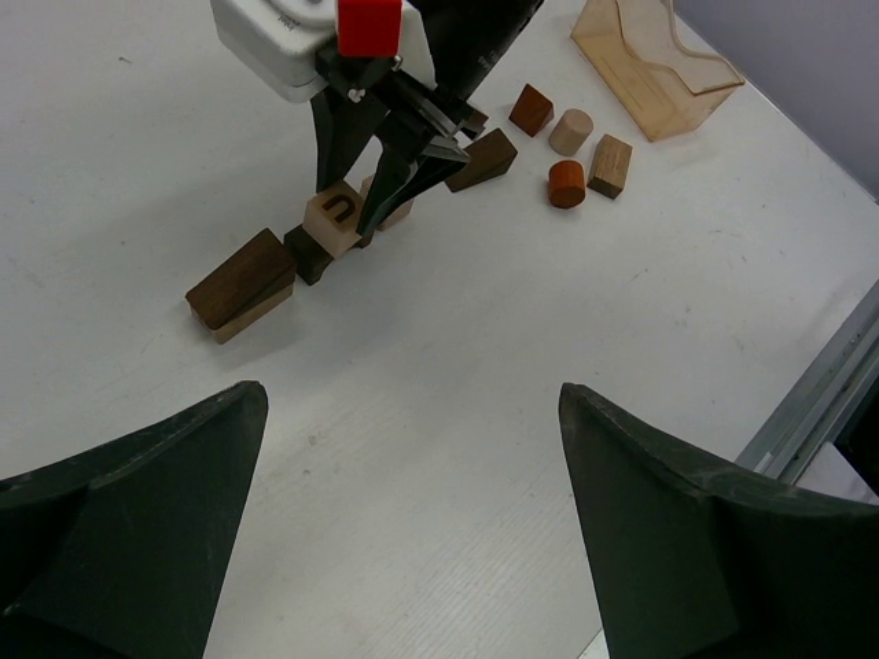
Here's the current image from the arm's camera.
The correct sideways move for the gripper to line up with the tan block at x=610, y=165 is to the right.
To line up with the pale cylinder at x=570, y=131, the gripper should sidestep right.
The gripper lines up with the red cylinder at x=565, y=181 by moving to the right.
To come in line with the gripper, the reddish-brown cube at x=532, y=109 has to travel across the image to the left.
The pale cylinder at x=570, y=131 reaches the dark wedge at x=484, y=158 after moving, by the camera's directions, 8 cm to the left, 3 cm down and 3 cm back.
